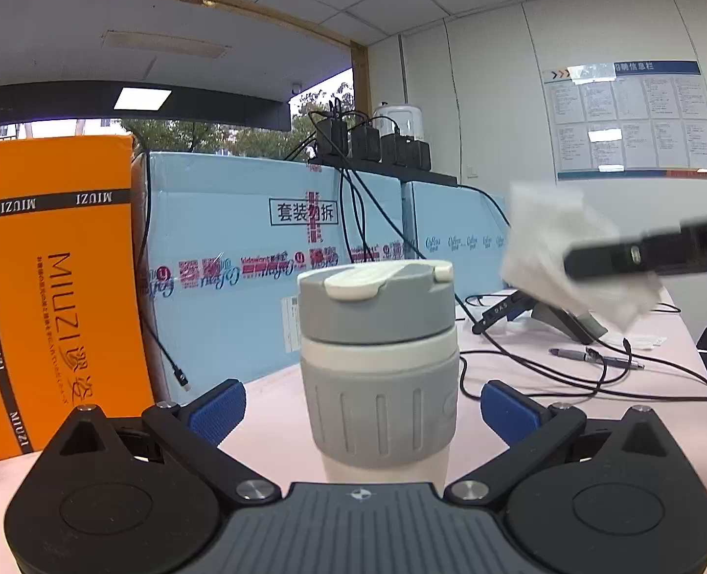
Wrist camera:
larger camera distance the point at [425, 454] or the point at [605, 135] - The point at [605, 135]
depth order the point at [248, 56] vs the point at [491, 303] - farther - The point at [248, 56]
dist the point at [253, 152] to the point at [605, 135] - 3.43 m
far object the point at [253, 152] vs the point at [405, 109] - The point at [253, 152]
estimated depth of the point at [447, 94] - 2.49 m
